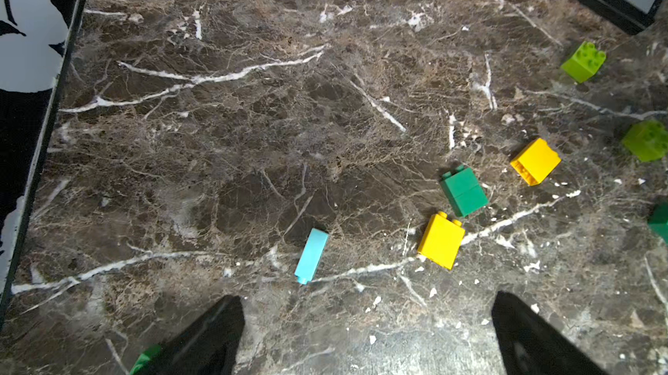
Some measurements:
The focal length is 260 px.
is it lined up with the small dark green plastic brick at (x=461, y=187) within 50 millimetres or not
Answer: no
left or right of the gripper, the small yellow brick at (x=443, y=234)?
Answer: right
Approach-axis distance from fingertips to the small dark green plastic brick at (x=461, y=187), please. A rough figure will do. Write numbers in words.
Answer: one hundred sixty millimetres
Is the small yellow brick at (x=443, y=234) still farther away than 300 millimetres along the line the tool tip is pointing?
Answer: no
